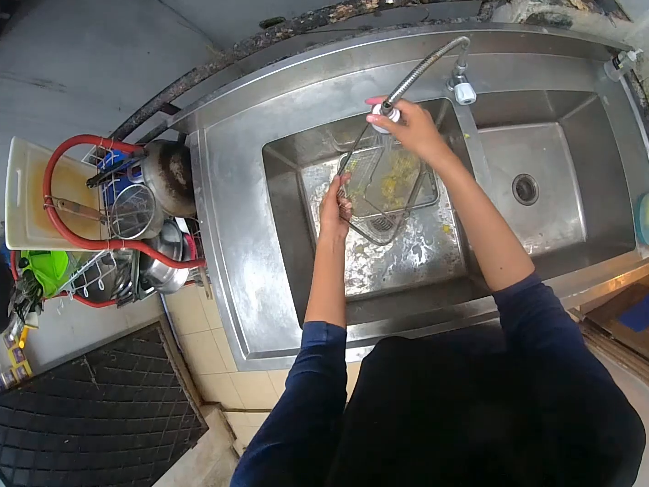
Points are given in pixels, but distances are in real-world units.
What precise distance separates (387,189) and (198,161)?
59.9 centimetres

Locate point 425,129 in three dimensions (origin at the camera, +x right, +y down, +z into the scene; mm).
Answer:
(140, -165, 359)

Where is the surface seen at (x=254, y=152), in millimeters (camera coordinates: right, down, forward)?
(-189, -240, 704)

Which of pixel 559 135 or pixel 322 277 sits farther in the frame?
pixel 559 135

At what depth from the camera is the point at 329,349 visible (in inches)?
16.55

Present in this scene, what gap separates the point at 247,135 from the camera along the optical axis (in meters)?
0.71

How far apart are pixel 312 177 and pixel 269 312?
49.6 cm

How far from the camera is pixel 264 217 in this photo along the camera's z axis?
69.5 cm

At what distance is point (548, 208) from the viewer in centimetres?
77.2

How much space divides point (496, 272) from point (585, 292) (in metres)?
0.47

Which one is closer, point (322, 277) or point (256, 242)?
point (322, 277)

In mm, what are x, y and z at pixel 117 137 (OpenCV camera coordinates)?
(-623, -319, 619)

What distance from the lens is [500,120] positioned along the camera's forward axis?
79.4 centimetres

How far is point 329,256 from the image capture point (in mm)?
526

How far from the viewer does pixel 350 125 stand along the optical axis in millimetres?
881

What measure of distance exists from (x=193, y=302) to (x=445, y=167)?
1.90 metres

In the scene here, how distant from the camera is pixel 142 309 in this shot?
1.55 metres

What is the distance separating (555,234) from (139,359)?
2.14 m

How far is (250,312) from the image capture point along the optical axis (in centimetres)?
72.2

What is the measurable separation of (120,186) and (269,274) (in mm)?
489
